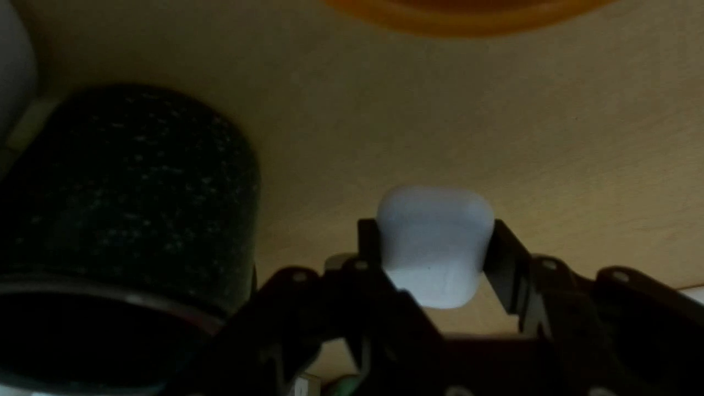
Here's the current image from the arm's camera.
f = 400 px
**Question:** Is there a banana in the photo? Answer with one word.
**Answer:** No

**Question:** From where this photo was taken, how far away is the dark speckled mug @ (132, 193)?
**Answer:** 12.1 centimeters

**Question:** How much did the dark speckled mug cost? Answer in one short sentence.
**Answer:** I can't tell its price from the photo.

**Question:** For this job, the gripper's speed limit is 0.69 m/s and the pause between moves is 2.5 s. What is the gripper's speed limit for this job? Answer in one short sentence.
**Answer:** The gripper's speed limit is 0.69 m/s.

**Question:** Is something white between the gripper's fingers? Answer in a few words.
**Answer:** Yes, a white object.

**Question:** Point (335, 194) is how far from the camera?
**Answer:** 21.6 centimeters

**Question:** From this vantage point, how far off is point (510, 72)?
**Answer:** 16.7 centimeters

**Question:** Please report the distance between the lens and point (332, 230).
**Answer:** 24.0 centimeters

